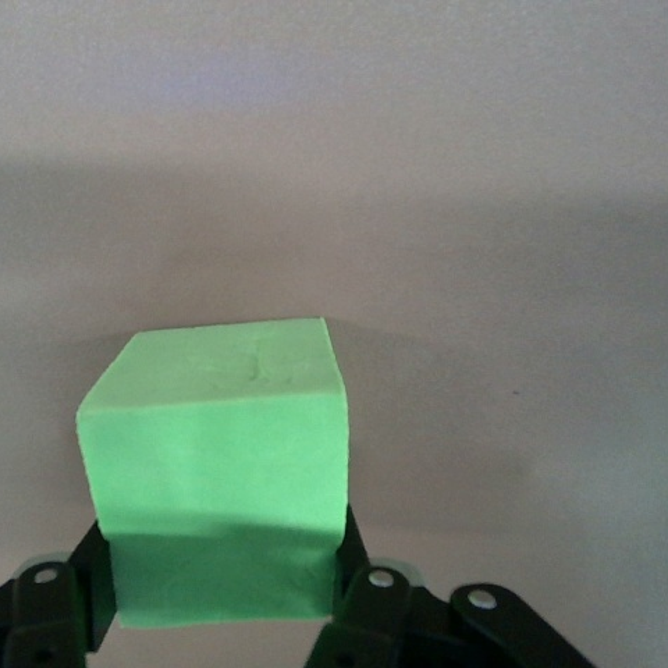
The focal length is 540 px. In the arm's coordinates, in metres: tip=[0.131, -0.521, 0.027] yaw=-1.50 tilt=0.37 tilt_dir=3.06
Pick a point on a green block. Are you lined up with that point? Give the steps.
Green block: at (217, 446)
Going straight down, the gripper lands at: (239, 473)
Gap right in the image ~ 0.003 m
Gap up in the image ~ 0.058 m
Image right, in the arm's axes = (cos(yaw), sin(yaw)) = (cos(-1.50), sin(-1.50)) = (0.071, -0.997)
Image up, in the arm's axes = (-sin(yaw), cos(yaw)) = (0.997, 0.071)
Move = gap right * image right + gap up * image up = 0.003 * (0.071, -0.997) + 0.058 * (0.997, 0.071) = (0.058, 0.001) m
Goal = tip + move = (0.131, -0.521) + (0.058, 0.001) = (0.189, -0.520) m
Length of the move = sqrt(0.058**2 + 0.001**2) = 0.058 m
Lined up (within 0.02 m)? 0.058 >= 0.02, so no
